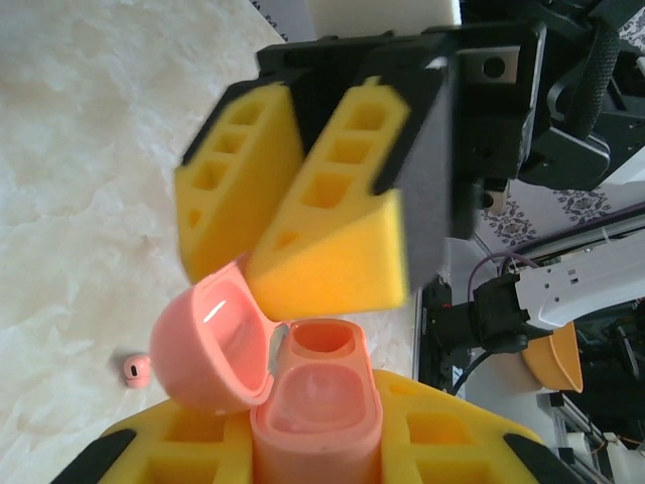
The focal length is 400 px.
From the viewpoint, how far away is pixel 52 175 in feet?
0.875

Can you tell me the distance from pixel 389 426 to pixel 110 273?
0.855 feet

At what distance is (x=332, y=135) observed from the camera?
0.318 feet

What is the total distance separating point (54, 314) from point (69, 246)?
4.5cm

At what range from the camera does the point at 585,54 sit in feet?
0.559

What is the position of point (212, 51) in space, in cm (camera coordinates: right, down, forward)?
(-11.2, -21.0, 42.7)

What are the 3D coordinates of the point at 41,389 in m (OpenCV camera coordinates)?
(-0.157, 0.083, 0.224)

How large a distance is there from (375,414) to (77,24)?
38.5 centimetres

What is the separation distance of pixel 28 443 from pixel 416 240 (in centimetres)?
24.2

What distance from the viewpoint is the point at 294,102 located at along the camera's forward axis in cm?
12.5

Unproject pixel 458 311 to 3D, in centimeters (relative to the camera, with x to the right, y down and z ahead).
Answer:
(19.4, 8.9, 53.9)

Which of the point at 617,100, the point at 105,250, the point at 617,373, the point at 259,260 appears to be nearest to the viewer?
the point at 259,260

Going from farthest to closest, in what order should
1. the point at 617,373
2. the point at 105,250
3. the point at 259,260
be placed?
the point at 617,373, the point at 105,250, the point at 259,260

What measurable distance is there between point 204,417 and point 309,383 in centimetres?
1.9

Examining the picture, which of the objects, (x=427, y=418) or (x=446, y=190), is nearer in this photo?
(x=427, y=418)

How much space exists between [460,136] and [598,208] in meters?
0.776

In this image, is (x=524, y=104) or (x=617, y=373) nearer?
(x=524, y=104)

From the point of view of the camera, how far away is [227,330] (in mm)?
67

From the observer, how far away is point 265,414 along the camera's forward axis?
0.203 feet

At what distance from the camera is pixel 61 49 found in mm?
301

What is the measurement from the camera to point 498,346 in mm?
491

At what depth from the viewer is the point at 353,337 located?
89 millimetres

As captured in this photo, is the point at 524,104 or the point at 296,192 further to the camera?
the point at 524,104
